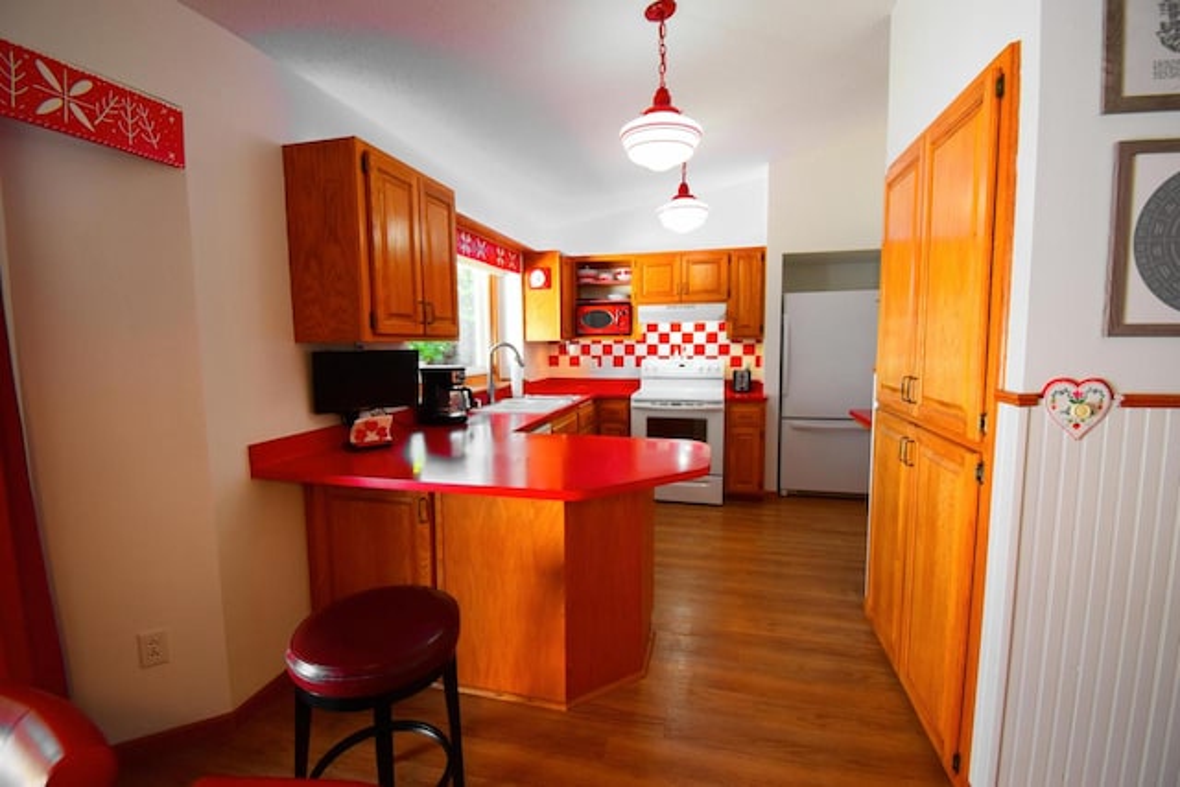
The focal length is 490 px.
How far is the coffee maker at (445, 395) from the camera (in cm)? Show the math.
Edges: (445, 365), (445, 424)
Physical span ≈ 30.4 cm
Apparent span = 424 - 365 = 59 px
Distance = focal length × physical span / apparent span = 490 × 30.4 / 59 = 252.5 cm
